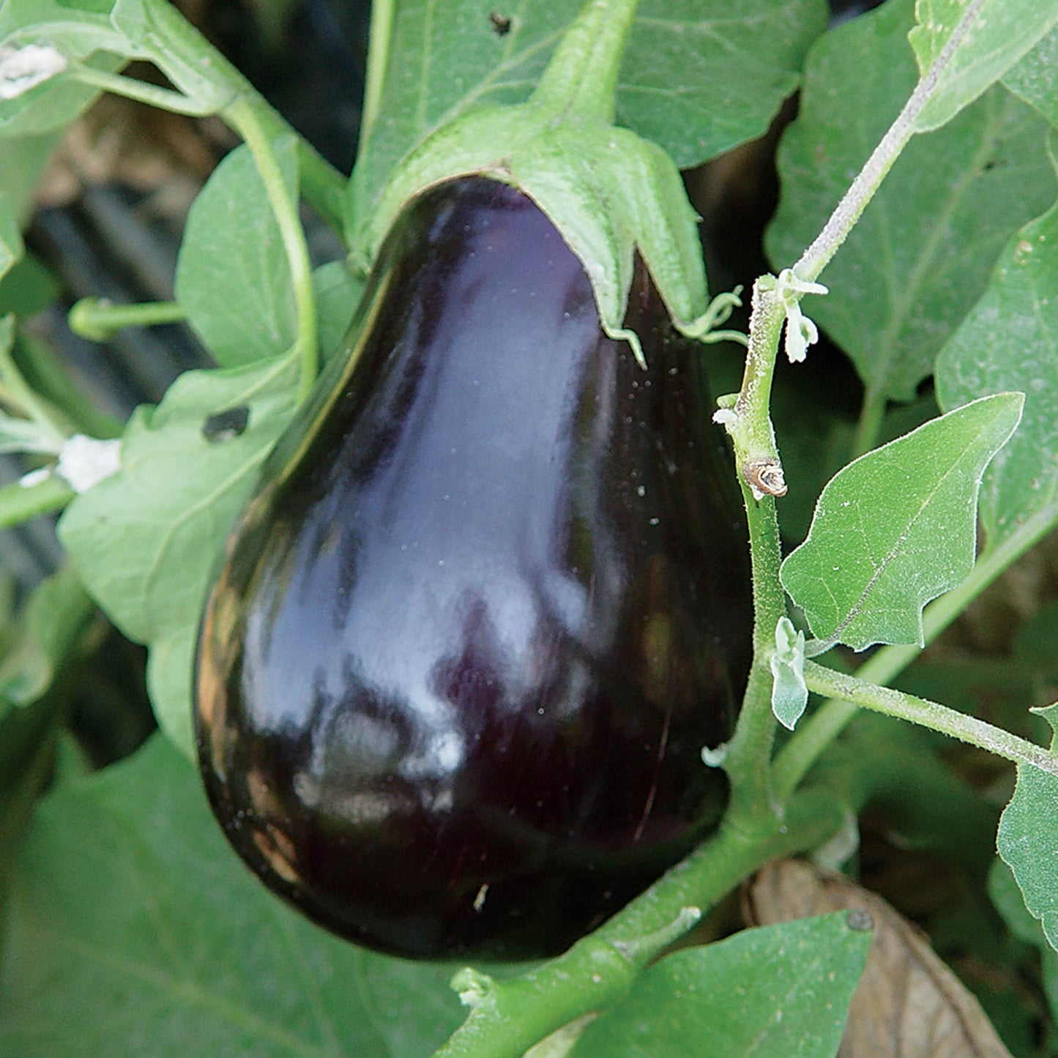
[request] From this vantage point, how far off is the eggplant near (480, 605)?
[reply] 400 mm
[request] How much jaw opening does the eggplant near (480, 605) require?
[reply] 105 mm
